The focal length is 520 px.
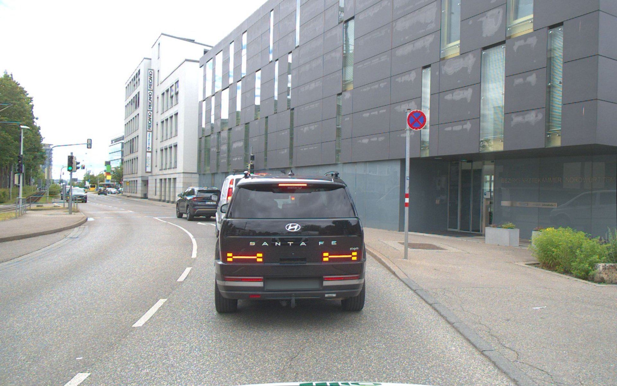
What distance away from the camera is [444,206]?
853 inches

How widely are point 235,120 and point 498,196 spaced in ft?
78.5

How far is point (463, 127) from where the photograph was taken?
1740 cm

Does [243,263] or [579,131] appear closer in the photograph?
[243,263]

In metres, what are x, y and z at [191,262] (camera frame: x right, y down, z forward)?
(-2.62, 1.48, 11.17)

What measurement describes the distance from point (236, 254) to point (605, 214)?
569 inches

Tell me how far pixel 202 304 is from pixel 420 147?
1378cm

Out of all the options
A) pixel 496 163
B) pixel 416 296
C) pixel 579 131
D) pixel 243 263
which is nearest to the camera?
pixel 243 263

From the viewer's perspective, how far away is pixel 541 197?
18.2m

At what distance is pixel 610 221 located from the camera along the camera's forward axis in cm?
1621

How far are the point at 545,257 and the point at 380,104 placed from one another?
1212cm

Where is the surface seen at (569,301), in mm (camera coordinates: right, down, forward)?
(3571, 1479, 7232)

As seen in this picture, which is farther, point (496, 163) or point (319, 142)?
point (319, 142)

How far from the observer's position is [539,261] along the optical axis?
11.5 meters

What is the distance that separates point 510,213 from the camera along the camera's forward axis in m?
19.2

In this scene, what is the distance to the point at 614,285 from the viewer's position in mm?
8804

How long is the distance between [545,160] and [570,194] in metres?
1.44

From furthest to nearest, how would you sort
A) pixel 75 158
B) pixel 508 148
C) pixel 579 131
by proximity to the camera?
pixel 75 158 → pixel 508 148 → pixel 579 131

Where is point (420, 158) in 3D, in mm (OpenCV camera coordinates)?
(4168, -1174, 20188)

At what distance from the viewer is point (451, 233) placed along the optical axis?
65.6ft

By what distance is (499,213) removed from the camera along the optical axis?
64.3 ft

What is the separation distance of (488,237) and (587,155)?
13.8ft

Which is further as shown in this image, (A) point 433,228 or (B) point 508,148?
(A) point 433,228
